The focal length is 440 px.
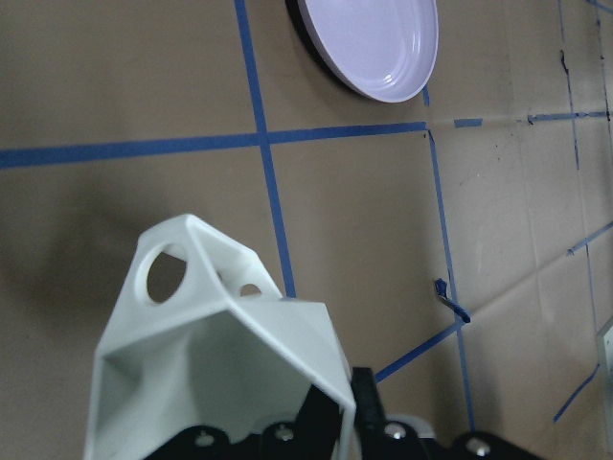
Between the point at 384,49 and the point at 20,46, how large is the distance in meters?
0.33

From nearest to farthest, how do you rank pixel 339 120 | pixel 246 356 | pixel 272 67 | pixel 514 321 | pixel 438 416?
1. pixel 246 356
2. pixel 272 67
3. pixel 339 120
4. pixel 438 416
5. pixel 514 321

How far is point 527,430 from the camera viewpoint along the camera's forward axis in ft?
2.14

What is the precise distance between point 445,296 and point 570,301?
1.362ft

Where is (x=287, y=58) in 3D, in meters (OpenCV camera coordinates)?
(-0.019, -0.142, 0.370)

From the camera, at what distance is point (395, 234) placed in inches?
18.06

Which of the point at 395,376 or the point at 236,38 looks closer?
the point at 236,38

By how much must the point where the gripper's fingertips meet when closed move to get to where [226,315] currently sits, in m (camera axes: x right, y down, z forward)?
(-0.055, -0.014, 0.066)

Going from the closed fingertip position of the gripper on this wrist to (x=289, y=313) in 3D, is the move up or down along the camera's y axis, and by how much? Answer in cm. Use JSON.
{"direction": "up", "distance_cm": 2.3}

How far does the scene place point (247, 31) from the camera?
1.129 feet

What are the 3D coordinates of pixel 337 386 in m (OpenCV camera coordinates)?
(0.008, 0.048, 0.136)

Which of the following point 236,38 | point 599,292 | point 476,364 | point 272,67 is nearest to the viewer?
point 236,38

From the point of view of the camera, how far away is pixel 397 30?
1.536 feet

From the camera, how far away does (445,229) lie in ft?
1.72

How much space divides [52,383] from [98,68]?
0.611 ft

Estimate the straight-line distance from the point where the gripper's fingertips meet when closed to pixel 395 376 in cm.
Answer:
31.3

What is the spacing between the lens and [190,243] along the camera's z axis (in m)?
0.21

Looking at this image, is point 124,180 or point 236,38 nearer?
point 124,180

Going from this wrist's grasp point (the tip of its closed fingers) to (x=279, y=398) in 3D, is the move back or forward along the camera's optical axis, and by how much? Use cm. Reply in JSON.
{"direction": "forward", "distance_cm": 7.3}

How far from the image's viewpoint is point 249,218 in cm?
34.0

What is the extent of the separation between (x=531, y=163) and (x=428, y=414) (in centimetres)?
43.0

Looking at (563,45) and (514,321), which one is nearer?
(514,321)

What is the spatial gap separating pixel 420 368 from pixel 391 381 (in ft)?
0.17

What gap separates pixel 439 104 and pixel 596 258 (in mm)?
603

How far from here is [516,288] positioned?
64.6cm

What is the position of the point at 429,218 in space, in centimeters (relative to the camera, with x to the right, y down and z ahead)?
(13.5, -1.3, 50.2)

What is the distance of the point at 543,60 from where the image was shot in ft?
2.45
